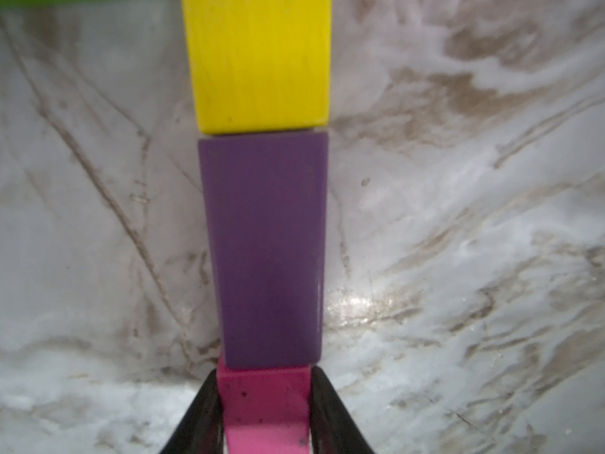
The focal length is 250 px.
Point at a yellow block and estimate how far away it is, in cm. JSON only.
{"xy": [256, 62], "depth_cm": 5.1}
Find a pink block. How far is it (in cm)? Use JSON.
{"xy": [262, 396], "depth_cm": 7.9}
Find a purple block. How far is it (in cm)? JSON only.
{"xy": [264, 252], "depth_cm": 6.3}
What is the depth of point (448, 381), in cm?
9.9
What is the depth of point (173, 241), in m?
0.08
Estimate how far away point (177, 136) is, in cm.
6.8
